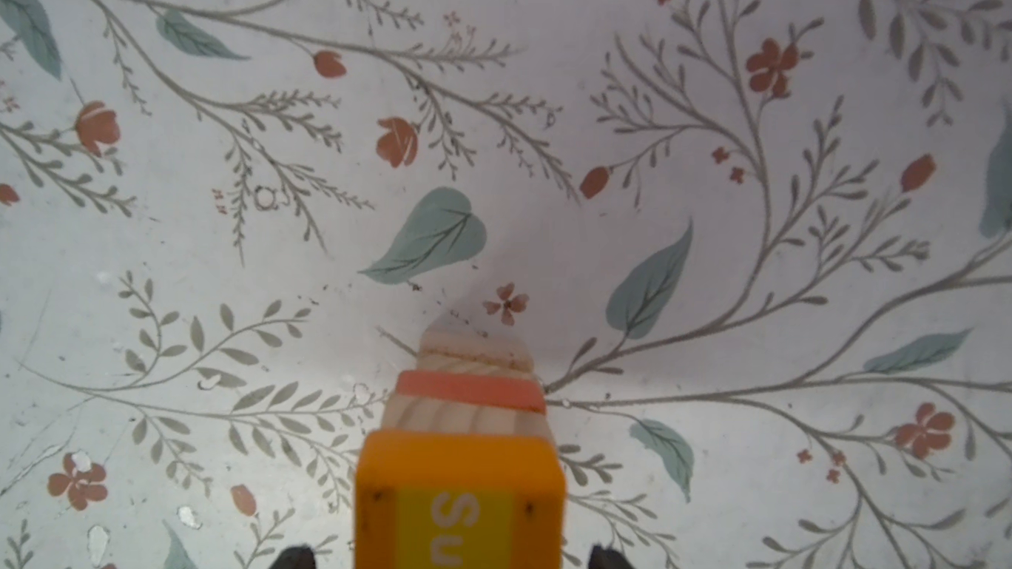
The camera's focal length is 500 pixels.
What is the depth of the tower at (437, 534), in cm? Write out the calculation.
Physical span: about 2.8 cm
Edge pixels: (354, 534), (562, 534)
Apparent span = 562 - 354 = 208 px
Distance = focal length * physical span / apparent span = 500 * 2.8 / 208 = 6.7 cm
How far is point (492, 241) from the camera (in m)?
0.13
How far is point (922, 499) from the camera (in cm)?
14.5
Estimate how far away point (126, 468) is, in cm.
14.4
